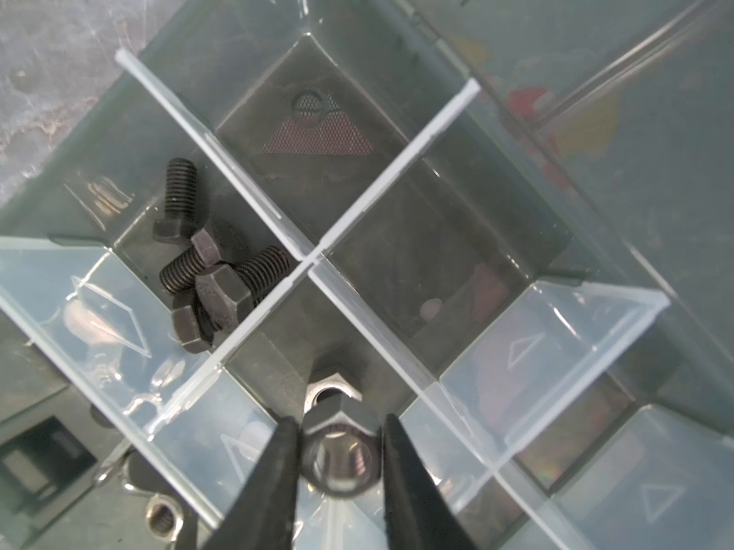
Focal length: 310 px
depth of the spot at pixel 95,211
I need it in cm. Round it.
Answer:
Estimated at 11 cm.
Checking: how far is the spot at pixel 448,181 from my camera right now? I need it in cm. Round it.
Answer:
Close to 13 cm.
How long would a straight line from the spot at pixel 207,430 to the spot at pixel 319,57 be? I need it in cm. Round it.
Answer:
approx 14 cm
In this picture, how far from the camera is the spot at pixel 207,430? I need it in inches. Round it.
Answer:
About 4 in.
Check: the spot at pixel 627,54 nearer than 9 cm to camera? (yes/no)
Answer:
no
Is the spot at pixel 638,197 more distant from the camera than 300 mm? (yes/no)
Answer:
no
